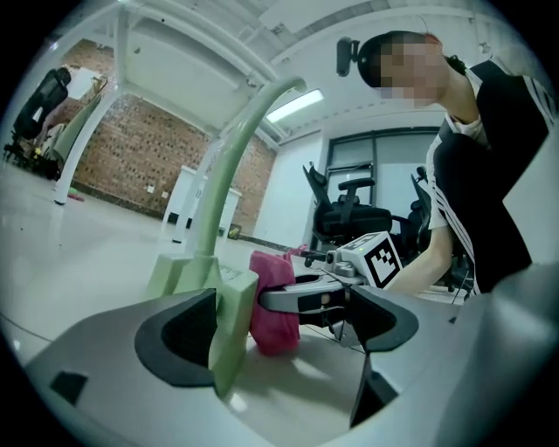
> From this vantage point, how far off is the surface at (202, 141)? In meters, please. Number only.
1.892
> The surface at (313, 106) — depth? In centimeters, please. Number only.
211.1
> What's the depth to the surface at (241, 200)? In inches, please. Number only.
104.3
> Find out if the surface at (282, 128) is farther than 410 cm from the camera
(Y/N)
N
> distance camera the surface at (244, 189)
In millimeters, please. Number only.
2684
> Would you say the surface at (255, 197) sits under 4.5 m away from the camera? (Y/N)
Y
